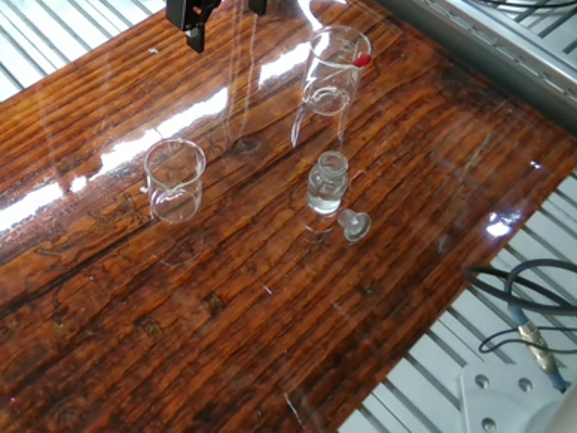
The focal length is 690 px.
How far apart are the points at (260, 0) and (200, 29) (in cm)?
9.2
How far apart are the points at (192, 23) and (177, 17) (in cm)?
2.0
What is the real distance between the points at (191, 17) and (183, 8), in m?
0.018
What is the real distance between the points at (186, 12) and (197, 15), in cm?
2.1
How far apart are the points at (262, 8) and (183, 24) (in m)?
0.121
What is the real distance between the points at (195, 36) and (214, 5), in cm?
4.3
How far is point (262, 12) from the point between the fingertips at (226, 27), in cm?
4.4
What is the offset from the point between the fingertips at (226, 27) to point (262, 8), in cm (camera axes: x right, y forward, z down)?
3.9, 0.5, -2.2
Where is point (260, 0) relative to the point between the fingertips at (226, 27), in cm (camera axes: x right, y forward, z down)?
3.7, 0.0, -2.9
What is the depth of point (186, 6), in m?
0.655
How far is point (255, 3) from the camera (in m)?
0.756
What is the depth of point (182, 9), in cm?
65.6
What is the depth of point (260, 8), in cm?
75.1
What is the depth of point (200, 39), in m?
0.705
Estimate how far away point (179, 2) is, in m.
0.655
